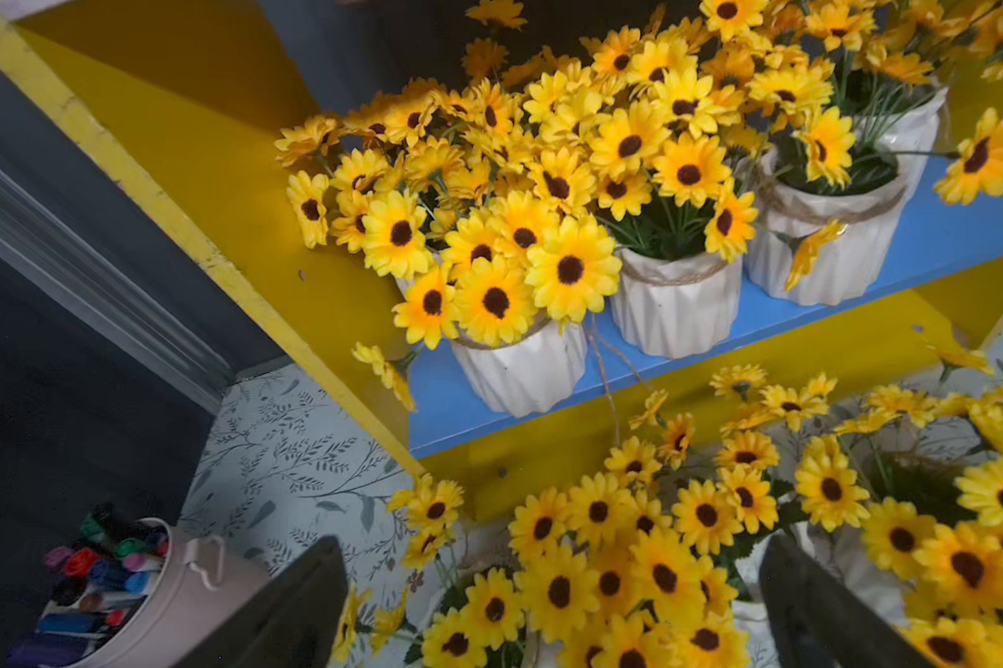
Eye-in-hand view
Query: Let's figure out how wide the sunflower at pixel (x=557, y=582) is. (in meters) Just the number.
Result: 0.034
